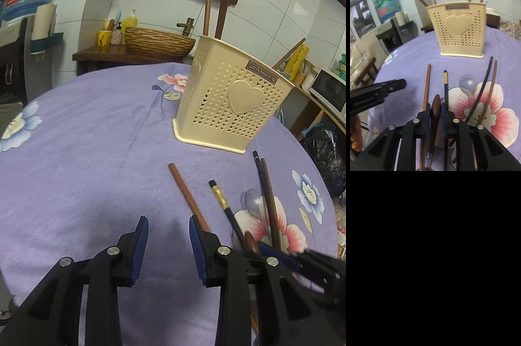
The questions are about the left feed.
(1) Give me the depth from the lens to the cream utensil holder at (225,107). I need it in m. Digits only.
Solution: 0.197
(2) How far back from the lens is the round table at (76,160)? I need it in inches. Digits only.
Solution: 6.5
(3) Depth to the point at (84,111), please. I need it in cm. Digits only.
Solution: 22.4
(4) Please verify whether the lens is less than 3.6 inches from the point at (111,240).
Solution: nope
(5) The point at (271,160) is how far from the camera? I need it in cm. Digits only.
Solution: 29.6
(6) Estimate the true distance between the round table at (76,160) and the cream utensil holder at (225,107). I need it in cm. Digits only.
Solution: 19.8
